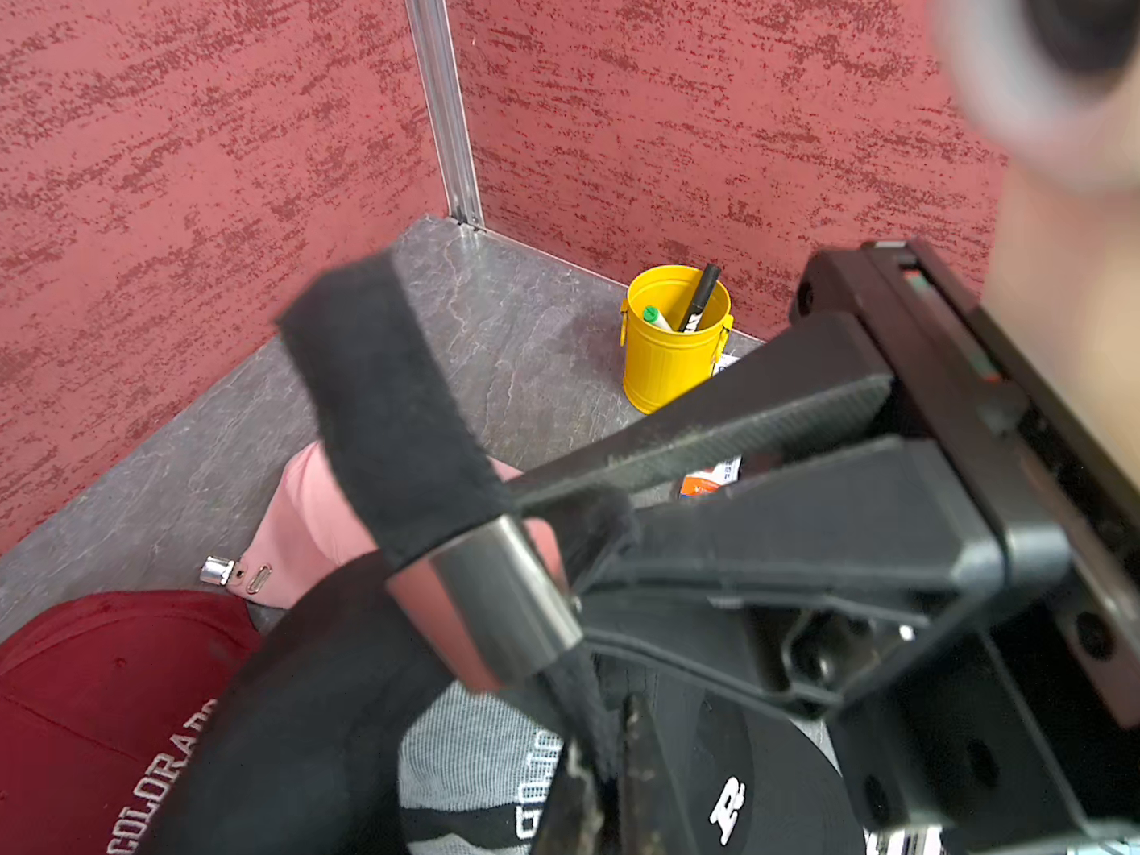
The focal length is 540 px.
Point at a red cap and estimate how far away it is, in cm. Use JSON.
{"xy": [76, 716], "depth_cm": 29.8}
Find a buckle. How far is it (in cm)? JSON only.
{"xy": [487, 599], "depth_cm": 7.4}
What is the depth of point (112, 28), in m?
0.41
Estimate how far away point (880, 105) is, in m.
0.48
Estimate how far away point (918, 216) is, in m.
0.52
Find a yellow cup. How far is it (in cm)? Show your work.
Location: (673, 341)
Opposite edges: (620, 340), (728, 340)
Size in pixels = 728 − 620 = 108 px
Real size ≈ 10.2 cm
Distance from the camera = focal length × real size / size in pixels = 540 × 10.2 / 108 = 51.0 cm
